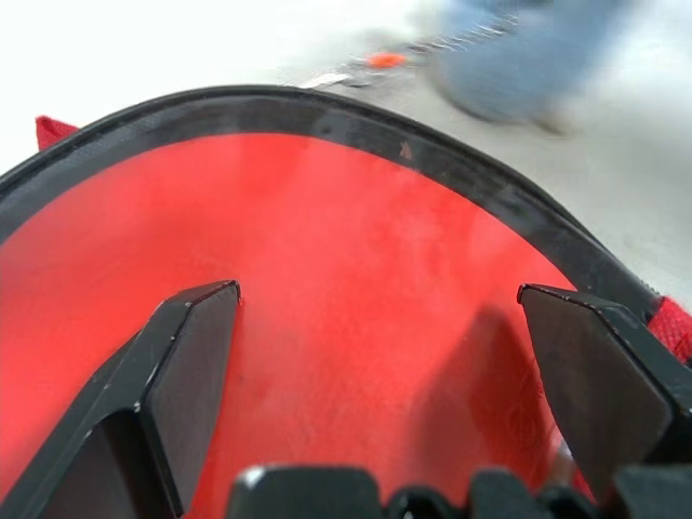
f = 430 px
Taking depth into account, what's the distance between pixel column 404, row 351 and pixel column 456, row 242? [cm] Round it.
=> About 4cm apart.
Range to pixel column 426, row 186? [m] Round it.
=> It's roughly 0.14m from the lens.
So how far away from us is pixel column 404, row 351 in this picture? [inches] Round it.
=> The depth is 4in.
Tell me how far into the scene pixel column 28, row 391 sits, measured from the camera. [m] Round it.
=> Looks like 0.09m.
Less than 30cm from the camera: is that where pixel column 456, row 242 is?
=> Yes
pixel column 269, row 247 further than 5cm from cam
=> Yes
